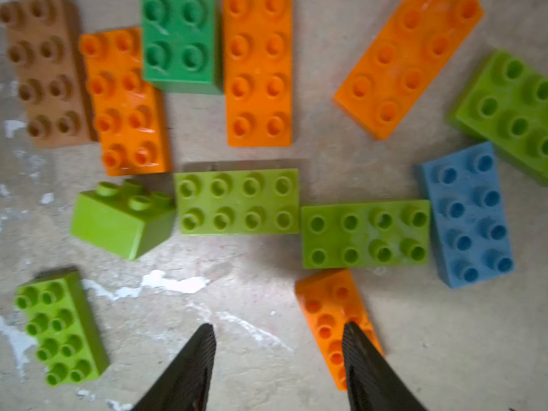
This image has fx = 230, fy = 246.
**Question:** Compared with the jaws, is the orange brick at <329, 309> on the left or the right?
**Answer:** right

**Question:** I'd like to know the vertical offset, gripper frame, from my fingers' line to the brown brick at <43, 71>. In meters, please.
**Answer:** up: 0.092

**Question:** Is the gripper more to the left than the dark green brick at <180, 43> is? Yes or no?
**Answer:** No

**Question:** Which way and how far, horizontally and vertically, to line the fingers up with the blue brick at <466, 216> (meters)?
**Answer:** right: 0.093, up: 0.032

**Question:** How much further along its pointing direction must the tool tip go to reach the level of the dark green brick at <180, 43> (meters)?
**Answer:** 0.056

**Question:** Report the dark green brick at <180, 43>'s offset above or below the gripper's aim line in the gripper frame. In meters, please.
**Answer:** up: 0.101

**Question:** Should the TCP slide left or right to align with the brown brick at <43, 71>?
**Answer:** left

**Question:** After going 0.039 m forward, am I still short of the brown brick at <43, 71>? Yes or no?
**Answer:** Yes

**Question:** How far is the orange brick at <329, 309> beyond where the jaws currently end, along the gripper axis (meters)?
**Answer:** 0.025

